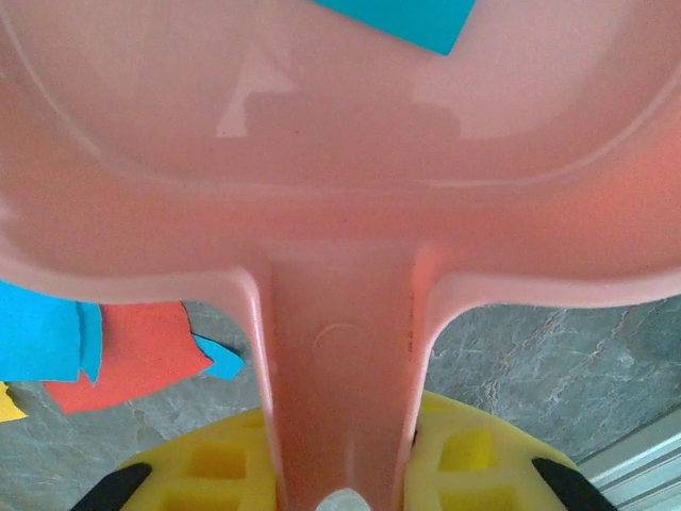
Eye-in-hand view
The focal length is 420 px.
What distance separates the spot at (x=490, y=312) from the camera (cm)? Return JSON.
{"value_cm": 13.9}
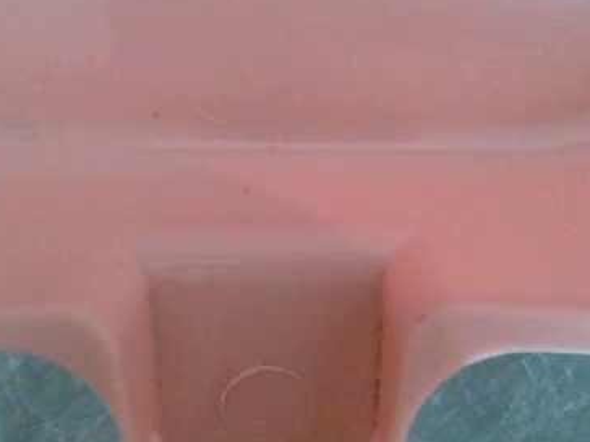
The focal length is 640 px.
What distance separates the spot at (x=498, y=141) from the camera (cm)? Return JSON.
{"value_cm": 7.4}
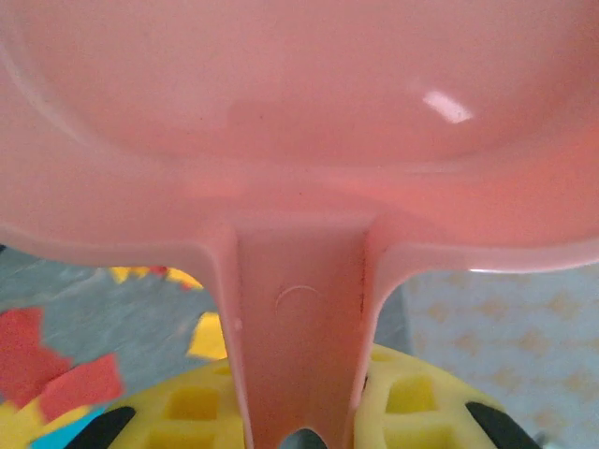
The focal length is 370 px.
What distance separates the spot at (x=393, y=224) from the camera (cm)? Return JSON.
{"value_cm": 6.1}
